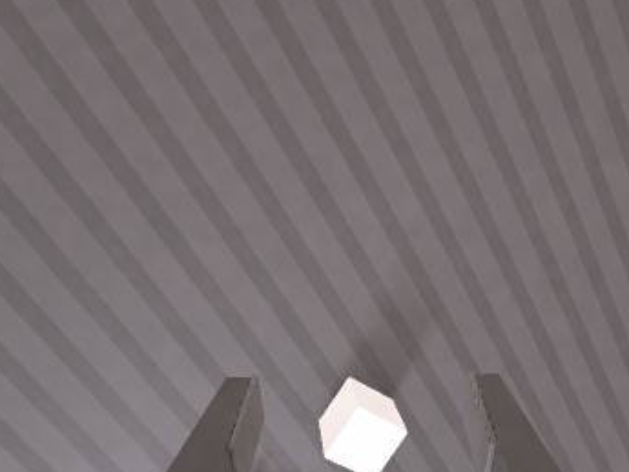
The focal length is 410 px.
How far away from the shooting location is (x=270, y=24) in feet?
0.62

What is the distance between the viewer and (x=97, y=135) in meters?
0.19

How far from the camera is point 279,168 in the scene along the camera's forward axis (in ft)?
0.66

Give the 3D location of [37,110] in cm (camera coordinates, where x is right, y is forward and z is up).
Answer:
(-11.2, 19.0, 5.2)

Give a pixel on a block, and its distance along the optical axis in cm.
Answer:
(361, 429), 19.3 cm

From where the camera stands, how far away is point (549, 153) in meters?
0.21

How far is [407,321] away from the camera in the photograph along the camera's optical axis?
0.715 ft

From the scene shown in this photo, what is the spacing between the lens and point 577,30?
0.651 feet

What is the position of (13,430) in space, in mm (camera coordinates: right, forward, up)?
(-139, 212, -93)

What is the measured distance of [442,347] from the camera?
222 millimetres

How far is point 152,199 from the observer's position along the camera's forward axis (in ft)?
0.65
